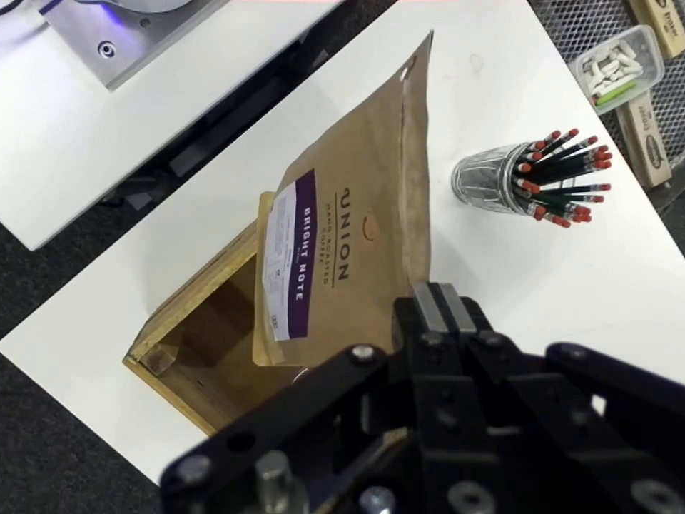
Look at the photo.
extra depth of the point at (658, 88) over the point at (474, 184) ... 220 millimetres
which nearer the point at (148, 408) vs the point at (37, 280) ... the point at (148, 408)
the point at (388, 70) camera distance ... 591 millimetres
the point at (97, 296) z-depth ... 552 millimetres
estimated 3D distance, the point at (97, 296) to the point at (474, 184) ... 450 millimetres
